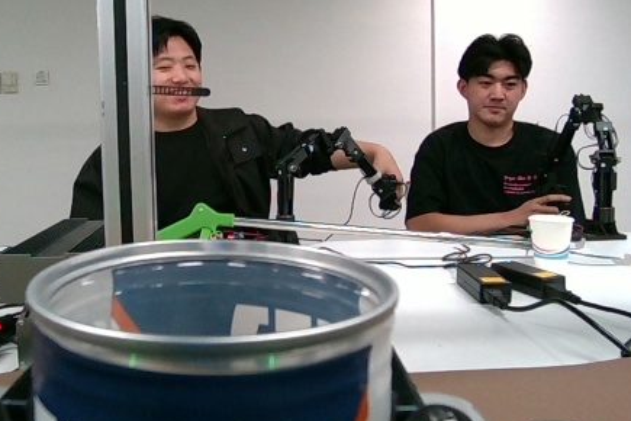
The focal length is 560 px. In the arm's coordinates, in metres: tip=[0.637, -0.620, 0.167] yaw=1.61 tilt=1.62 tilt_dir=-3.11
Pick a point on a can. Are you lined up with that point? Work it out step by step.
Can: at (213, 388)
Spot straight below the gripper: (226, 379)
Gap right in the image ≈ 0.003 m
Gap up in the image ≈ -0.072 m
Image right, in the arm's axes = (cos(yaw), sin(yaw)) = (cos(1.61), sin(1.61)) = (-0.039, 0.999)
Image up, in the arm's axes = (-sin(yaw), cos(yaw)) = (-0.999, -0.039)
Move = gap right · image right + gap up · image up = 0.003 · (-0.039, 0.999) + (-0.072) · (-0.999, -0.039) = (0.072, 0.006) m
Target = tip + move = (0.637, -0.620) + (0.072, 0.006) = (0.709, -0.614) m
Length of the move = √(0.072² + 0.006²) = 0.072 m
Lined up (within 0.02 m)? 0.072 ≥ 0.02, so no
